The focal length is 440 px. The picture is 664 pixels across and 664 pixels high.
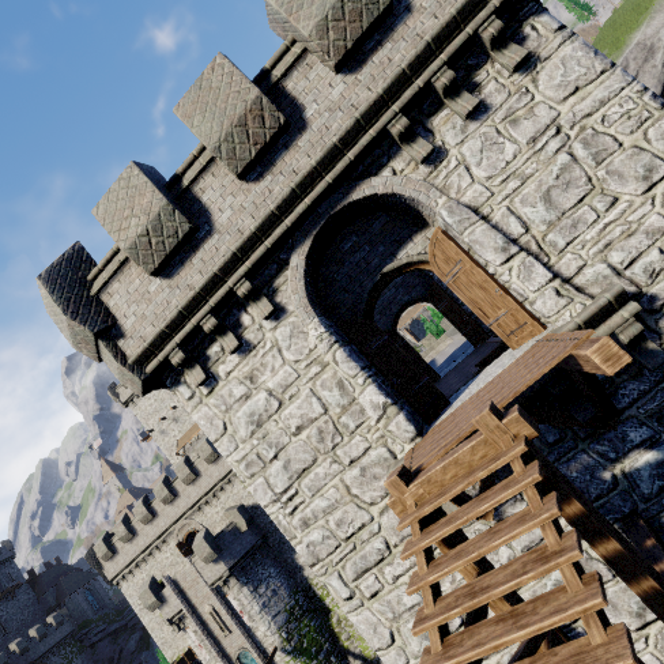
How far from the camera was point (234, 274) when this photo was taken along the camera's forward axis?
27.5ft

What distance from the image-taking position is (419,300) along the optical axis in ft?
53.6

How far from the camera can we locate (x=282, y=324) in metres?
8.53

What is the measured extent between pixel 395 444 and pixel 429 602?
3.52 metres

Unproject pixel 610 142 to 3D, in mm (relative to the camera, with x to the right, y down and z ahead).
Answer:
(4366, -3002, 7485)

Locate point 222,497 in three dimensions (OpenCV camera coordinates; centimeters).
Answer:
(-979, 1462, 3724)

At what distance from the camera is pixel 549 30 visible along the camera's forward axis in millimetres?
7729

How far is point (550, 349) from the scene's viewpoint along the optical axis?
20.8 feet

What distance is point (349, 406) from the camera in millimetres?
8206

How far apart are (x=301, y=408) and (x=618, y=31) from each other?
72500 mm

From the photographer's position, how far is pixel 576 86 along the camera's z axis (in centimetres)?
761

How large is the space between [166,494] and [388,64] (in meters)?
38.7

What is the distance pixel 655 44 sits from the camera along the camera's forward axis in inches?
2091

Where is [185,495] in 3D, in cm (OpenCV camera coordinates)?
(-1325, 1476, 3759)

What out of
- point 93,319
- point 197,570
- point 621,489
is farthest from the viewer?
point 197,570

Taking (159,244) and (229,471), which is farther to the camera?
(229,471)

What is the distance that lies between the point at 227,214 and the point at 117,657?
8093 centimetres

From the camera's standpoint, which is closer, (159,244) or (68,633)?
(159,244)

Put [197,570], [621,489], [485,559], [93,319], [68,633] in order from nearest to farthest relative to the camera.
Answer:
[485,559], [621,489], [93,319], [197,570], [68,633]

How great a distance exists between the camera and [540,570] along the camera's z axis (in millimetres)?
3676

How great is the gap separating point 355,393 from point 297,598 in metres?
33.5

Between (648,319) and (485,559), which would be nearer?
(485,559)

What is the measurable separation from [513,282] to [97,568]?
1839 inches
